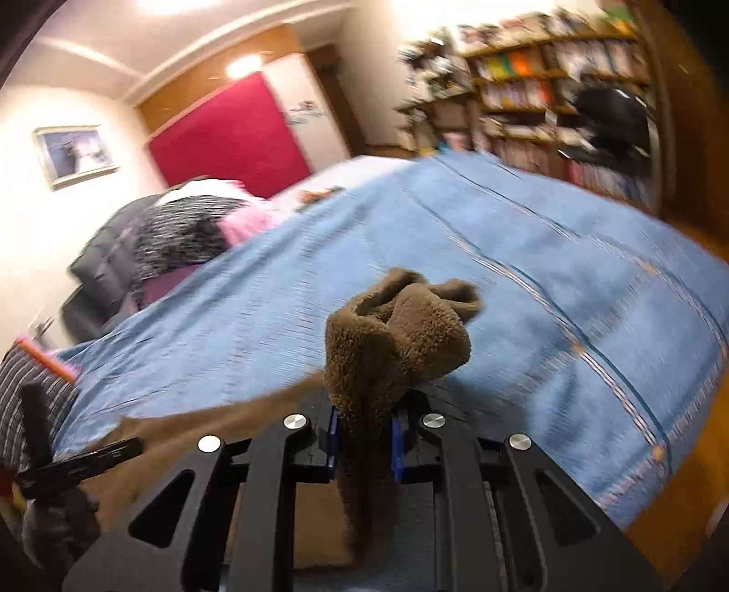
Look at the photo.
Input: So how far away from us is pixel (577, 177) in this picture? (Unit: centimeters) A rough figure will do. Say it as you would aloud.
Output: one hundred forty-five centimetres
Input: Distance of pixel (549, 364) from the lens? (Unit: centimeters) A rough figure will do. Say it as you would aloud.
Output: nineteen centimetres
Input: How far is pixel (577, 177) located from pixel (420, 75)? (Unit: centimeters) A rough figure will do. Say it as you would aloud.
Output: two hundred fourteen centimetres
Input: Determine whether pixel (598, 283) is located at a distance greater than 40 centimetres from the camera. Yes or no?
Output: no
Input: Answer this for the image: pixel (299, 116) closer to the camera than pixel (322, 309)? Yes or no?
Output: no
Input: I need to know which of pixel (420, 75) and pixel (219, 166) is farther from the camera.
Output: pixel (219, 166)
